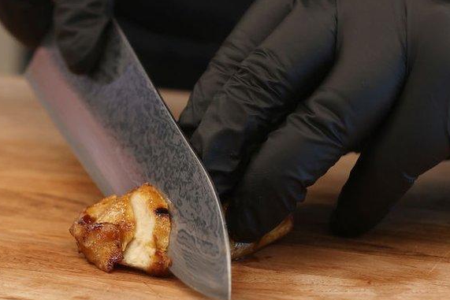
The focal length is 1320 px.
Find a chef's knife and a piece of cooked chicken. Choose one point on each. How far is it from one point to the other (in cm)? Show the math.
Chef's knife: pixel (136, 152), depth ≈ 60.6 cm
Piece of cooked chicken: pixel (142, 232), depth ≈ 56.4 cm
Offset in the image plane ≈ 3.6 cm
Depth offset = 60.6 − 56.4 = 4.2 cm
Straight-line distance = √(offset in the image plane² + depth offset²) = √(3.6² + 4.2²) = 5.5 cm
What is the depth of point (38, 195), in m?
0.657
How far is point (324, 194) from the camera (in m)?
0.669
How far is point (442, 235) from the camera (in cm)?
60.8
